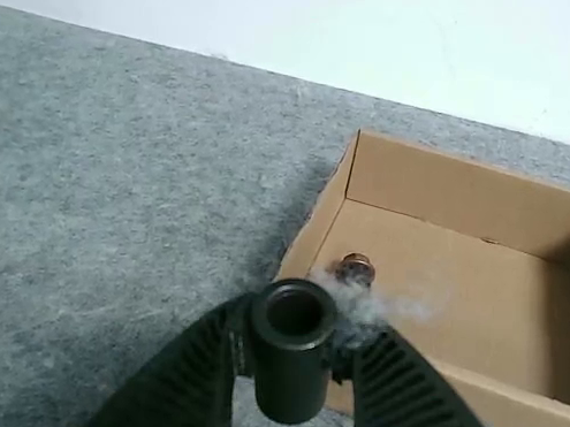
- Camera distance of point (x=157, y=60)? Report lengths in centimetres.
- Around 46.6 centimetres.
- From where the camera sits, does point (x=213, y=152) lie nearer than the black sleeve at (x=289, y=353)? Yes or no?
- No.
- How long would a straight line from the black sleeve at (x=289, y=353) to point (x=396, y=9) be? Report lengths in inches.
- About 14.8 inches.
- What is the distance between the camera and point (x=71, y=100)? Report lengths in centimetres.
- I'd estimate 39.7 centimetres.
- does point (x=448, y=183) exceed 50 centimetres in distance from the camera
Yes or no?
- No.
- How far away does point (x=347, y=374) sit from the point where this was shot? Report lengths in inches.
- Close to 4.4 inches.
